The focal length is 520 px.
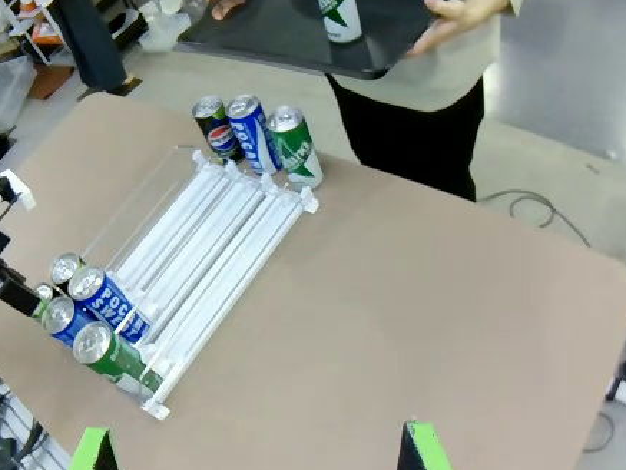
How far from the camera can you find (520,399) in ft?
1.77

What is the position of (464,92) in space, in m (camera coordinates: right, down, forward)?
(0.274, -0.257, 0.890)

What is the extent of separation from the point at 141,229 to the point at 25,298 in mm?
292

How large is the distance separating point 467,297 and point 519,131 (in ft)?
5.01

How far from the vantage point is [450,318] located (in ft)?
2.02

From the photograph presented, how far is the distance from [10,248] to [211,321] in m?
0.51

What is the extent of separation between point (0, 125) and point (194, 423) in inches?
117.85

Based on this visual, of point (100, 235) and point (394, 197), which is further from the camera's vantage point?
point (100, 235)

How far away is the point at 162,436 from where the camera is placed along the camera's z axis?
61.0 centimetres

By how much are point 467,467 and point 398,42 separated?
1.646ft

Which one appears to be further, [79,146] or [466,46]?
[79,146]

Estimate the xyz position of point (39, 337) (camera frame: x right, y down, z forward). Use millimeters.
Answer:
(-443, 162, 753)

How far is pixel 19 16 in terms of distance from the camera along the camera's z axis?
2922 mm

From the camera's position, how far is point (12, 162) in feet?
8.74

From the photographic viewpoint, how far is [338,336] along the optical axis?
25.05 inches

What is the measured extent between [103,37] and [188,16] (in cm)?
75.9

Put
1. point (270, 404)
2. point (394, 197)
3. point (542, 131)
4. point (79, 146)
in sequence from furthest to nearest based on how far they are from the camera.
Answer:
point (542, 131)
point (79, 146)
point (394, 197)
point (270, 404)

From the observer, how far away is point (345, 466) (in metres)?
0.54

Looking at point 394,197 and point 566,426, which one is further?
point 394,197

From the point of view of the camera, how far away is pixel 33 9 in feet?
9.42

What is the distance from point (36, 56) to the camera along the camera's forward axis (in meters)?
3.19

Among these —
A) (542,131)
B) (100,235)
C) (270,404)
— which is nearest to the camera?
(270,404)

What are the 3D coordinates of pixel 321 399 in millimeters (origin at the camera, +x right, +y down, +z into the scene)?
(12, 193, 595)
